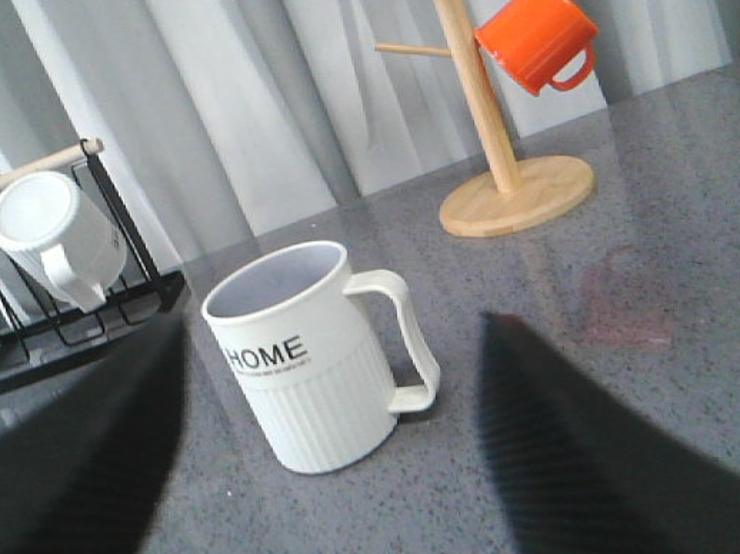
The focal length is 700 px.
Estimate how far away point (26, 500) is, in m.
0.08
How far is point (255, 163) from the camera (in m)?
0.80
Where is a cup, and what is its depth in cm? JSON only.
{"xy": [289, 324], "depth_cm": 33.7}
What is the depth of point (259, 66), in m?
0.76
